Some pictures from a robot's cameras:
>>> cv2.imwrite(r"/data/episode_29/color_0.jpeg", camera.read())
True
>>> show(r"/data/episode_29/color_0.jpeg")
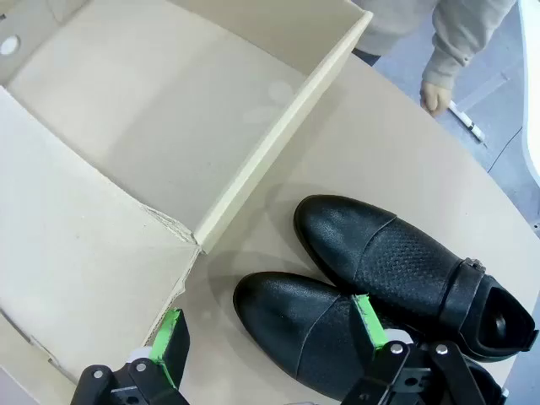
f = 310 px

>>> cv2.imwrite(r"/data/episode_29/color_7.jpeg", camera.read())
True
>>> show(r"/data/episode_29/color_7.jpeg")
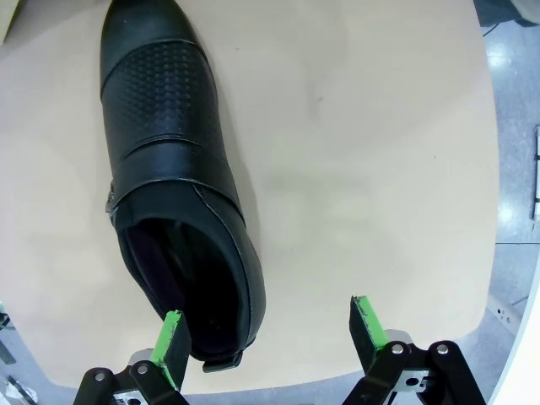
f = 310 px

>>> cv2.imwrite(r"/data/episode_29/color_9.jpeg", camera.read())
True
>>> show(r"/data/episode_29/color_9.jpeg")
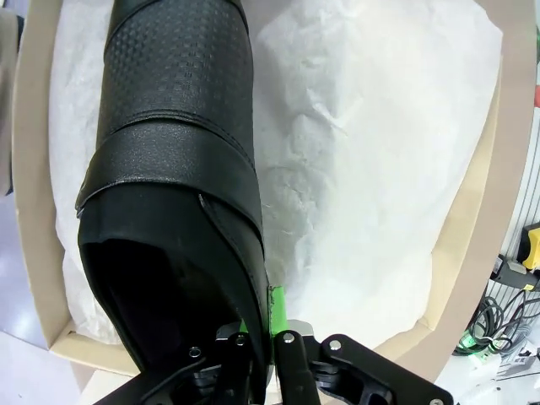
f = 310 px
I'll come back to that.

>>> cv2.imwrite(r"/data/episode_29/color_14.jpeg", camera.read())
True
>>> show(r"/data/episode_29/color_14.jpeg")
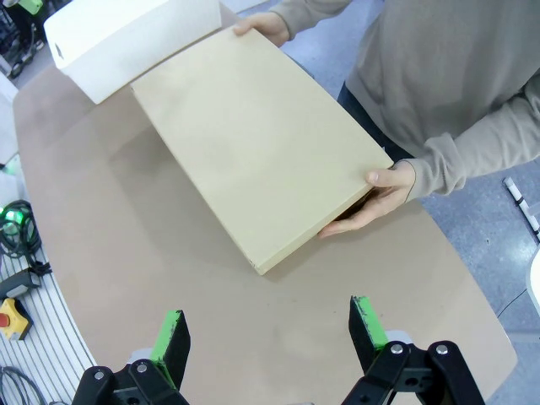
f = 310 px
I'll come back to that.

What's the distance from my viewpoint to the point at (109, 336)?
roughly 427mm
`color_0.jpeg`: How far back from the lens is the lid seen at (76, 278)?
roughly 233mm
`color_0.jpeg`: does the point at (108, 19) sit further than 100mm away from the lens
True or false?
true
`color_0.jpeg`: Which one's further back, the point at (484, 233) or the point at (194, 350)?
the point at (484, 233)
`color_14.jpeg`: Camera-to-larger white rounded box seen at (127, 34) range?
roughly 456mm
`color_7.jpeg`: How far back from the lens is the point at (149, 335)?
roughly 283mm
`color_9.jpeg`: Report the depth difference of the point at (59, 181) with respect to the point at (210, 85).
roughly 93mm
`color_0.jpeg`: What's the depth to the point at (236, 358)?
roughly 246mm
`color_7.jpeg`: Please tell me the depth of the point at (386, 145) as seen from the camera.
roughly 227mm
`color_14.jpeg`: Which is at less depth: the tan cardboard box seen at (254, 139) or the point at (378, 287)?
the tan cardboard box seen at (254, 139)
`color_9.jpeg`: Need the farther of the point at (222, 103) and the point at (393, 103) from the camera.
the point at (393, 103)
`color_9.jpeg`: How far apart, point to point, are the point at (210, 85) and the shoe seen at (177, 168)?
roughly 36mm
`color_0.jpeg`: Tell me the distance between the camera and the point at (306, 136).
roughly 293mm
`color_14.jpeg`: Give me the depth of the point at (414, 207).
roughly 466mm
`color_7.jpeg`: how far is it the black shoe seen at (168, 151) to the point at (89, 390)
roughly 113mm
